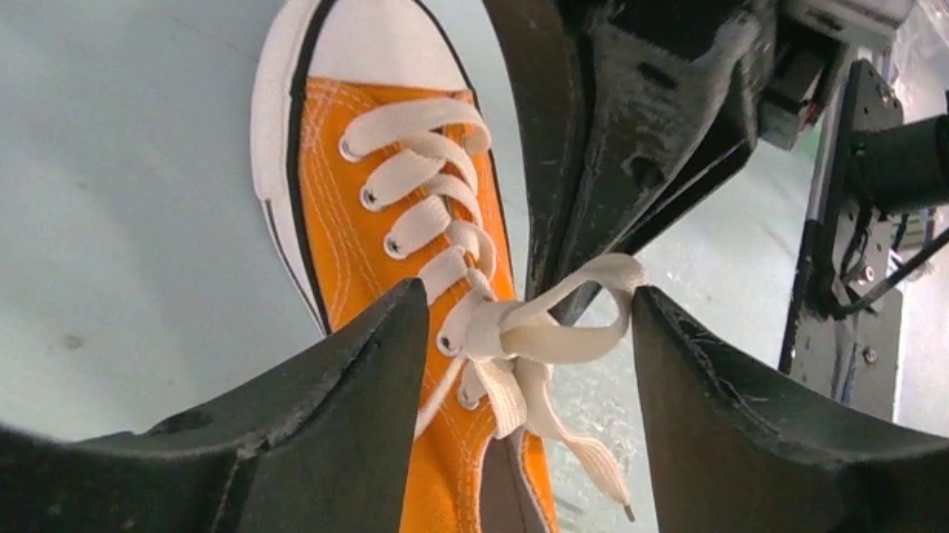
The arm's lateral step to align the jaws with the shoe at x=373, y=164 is forty-eight millimetres to the left.
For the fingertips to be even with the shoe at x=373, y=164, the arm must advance sixty-six millimetres.
